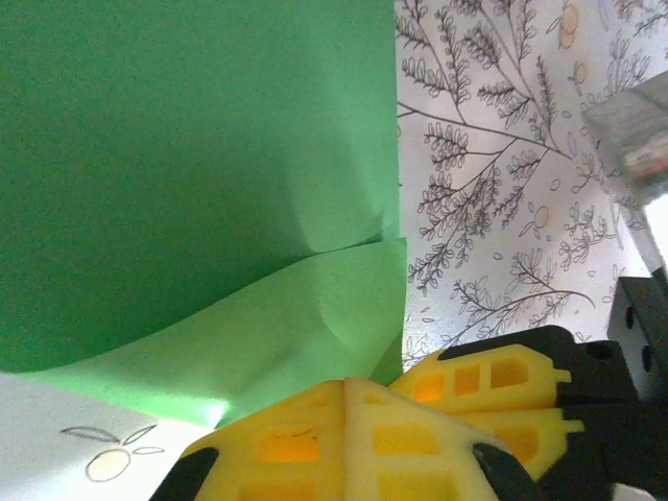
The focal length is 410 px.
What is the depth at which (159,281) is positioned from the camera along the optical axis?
0.281 feet

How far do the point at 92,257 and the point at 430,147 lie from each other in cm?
9.1

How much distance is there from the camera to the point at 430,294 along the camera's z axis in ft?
0.441

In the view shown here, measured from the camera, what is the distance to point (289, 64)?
3.57 inches

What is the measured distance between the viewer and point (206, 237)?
0.089 metres

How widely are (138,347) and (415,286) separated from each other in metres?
0.081

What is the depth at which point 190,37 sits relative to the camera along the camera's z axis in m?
0.079

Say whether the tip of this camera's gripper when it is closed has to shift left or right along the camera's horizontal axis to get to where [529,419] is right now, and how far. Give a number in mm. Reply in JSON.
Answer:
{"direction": "right", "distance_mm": 43}

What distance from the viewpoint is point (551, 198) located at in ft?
0.524

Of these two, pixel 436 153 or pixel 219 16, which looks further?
pixel 436 153

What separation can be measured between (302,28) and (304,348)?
0.255ft

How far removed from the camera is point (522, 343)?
115 millimetres

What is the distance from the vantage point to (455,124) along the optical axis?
123mm

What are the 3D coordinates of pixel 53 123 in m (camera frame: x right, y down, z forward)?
(-0.050, -0.022, 0.071)

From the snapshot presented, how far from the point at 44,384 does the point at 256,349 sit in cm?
4.3

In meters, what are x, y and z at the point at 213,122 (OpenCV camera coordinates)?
(-0.026, -0.027, 0.085)

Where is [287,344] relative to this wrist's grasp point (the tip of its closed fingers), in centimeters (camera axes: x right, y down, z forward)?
(-1.5, -1.0, 1.1)

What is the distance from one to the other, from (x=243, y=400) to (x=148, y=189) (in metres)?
0.055

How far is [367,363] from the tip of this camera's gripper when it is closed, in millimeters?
29

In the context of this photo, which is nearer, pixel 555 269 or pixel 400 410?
pixel 400 410

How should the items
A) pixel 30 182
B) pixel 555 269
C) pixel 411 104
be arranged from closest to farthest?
pixel 30 182
pixel 411 104
pixel 555 269

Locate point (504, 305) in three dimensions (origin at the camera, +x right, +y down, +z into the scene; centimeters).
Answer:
(6.6, 2.1, 15.9)

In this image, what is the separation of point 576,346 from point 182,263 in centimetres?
10.3

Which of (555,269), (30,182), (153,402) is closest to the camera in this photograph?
(30,182)

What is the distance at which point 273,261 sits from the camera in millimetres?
99

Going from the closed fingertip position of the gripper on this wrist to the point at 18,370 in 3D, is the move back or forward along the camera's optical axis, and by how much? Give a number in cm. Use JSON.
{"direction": "back", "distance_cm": 1.8}

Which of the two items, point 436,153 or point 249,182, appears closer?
point 249,182
